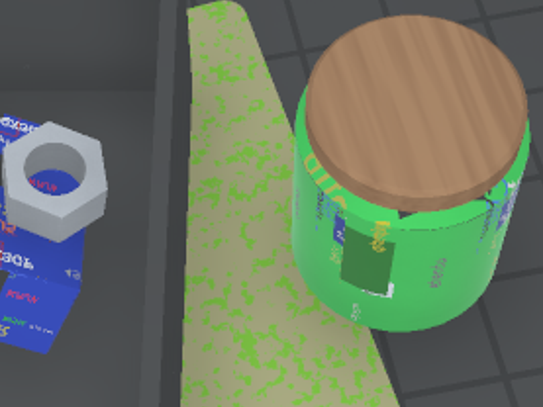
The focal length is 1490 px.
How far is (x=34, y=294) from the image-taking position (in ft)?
1.89

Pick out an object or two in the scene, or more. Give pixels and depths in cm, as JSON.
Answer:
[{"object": "jar", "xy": [406, 171], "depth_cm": 54.5}, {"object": "nut", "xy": [67, 159], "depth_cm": 59.2}]

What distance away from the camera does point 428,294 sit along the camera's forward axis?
0.60m

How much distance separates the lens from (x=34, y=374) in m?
0.63

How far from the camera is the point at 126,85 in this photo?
27.23 inches

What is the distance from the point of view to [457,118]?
0.56 m

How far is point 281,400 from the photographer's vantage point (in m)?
0.62
